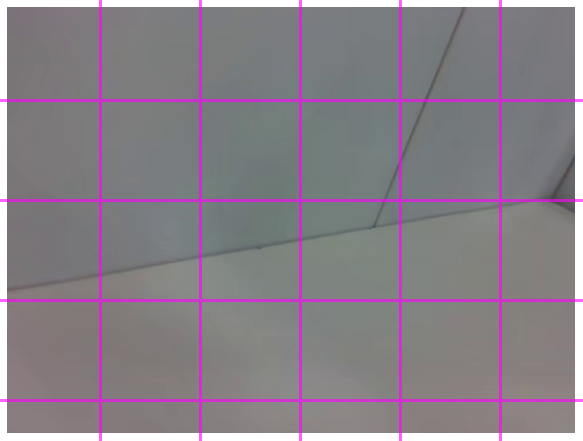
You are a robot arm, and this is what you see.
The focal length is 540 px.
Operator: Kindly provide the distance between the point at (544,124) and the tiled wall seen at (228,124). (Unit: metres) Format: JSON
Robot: {"answer_m": 0.437}
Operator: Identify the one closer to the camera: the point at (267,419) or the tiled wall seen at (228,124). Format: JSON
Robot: {"answer": "point at (267,419)"}
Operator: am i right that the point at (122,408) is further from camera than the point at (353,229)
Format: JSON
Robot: {"answer": false}
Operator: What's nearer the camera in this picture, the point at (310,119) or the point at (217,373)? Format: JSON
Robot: {"answer": "point at (217,373)"}
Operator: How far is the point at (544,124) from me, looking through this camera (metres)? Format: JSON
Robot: {"answer_m": 0.618}
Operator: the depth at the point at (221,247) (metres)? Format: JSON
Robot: {"answer_m": 0.396}
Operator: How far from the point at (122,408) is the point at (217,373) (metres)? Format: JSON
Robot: {"answer_m": 0.055}
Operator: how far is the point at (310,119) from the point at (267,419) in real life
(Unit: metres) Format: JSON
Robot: {"answer_m": 0.200}
